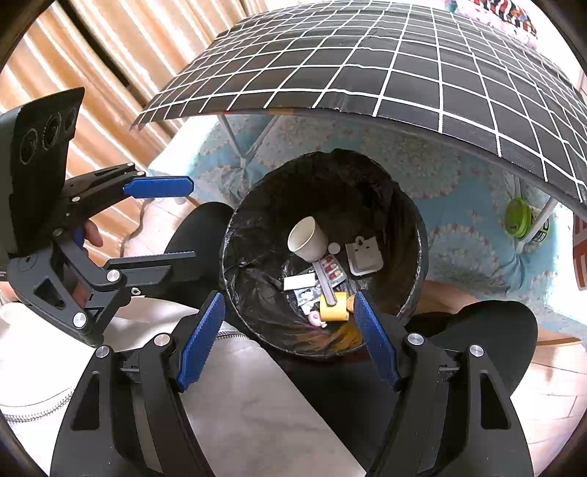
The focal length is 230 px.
The spot at pixel <311, 222> closer than 50 cm to the lens? Return a boolean. True
The spot at pixel <287, 151> closer than 20 cm to the lens? Return a boolean. False
The spot at pixel <281, 98> closer than 8 cm to the lens? Return a boolean. False
The spot at pixel <353, 70> closer than 40 cm to the lens? Return a boolean. True
The spot at pixel <406, 207> closer than 12 cm to the lens? Return a boolean. False
The spot at pixel <174, 66> closer than 40 cm to the lens? Return a boolean. False
depth of the spot at pixel <141, 299>
In cm, please. Reply in plain English. The depth is 16.1 cm.
